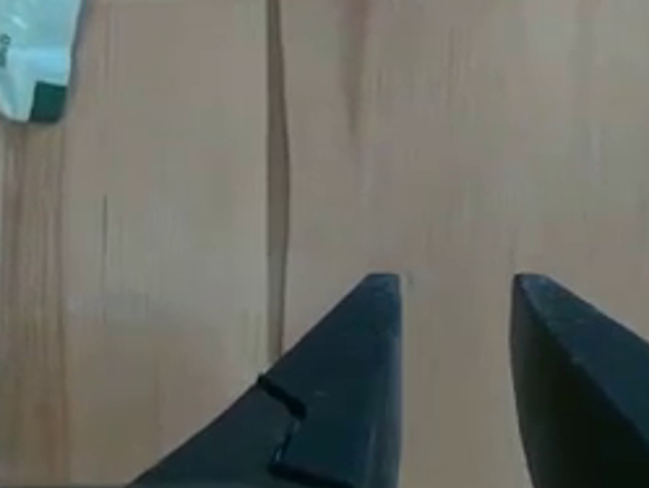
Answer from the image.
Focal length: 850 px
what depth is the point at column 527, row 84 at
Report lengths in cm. About 13.8 centimeters from the camera.
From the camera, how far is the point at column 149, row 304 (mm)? About 140 millimeters from the camera.
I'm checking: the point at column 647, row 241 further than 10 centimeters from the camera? yes
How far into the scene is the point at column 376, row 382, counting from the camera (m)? 0.076 meters or so.
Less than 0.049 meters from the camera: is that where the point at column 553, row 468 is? no
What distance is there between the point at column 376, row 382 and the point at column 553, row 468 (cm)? About 2.7 centimeters.
